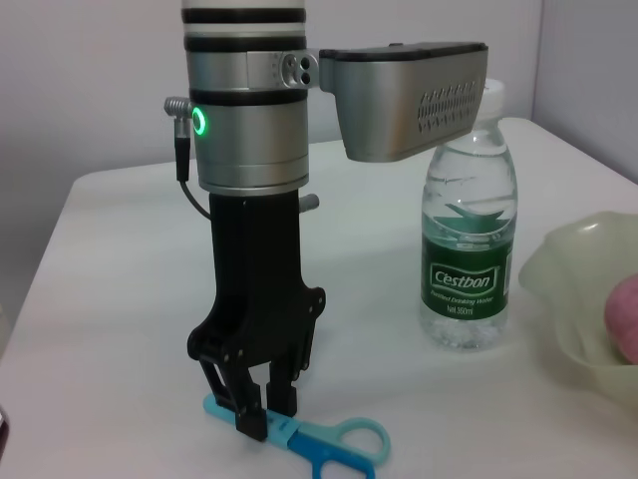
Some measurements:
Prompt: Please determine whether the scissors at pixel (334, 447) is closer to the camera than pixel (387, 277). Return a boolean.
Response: True

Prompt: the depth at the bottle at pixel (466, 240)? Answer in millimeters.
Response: Around 375 mm.

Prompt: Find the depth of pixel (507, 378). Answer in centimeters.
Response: Around 39.3 cm.

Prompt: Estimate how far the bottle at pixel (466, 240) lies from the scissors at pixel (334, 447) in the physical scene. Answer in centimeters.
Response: Around 14.6 cm.

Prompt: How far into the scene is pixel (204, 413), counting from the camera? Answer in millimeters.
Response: Around 383 mm.

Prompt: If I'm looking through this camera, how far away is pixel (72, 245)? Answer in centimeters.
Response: Around 59.3 cm.

